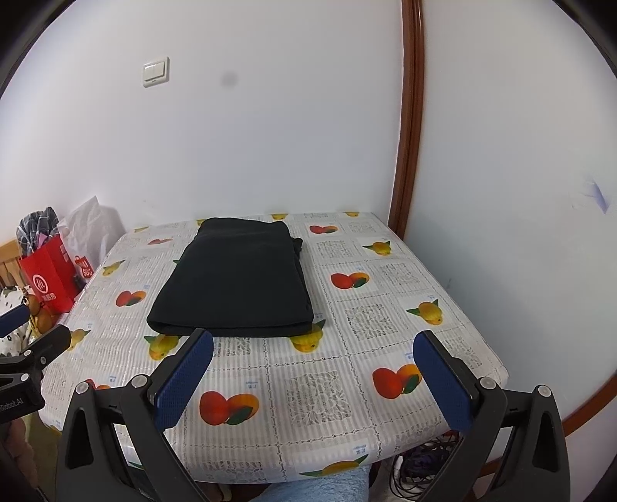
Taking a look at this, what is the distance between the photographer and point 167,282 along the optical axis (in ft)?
1.27

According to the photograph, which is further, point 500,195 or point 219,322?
point 500,195

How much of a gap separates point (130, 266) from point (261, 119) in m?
0.55

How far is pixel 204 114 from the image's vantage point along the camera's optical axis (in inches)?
21.65

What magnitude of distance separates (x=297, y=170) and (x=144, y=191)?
526mm

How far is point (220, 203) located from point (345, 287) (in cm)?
49.7

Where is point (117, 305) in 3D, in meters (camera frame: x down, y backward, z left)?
(0.089, -0.385, 0.425)

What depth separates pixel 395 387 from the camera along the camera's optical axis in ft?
0.98

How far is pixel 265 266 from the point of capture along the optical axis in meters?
0.42

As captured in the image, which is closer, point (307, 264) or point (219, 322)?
point (219, 322)

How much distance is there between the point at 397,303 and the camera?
447mm

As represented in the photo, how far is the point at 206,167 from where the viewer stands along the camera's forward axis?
0.64m

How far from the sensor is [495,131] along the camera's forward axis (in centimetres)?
36.1

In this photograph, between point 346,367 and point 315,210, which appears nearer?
point 346,367

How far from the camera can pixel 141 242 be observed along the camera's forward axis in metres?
0.60

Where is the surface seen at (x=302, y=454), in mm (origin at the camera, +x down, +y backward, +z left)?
(225, -218, 13)

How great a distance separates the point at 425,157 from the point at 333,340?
2.062ft
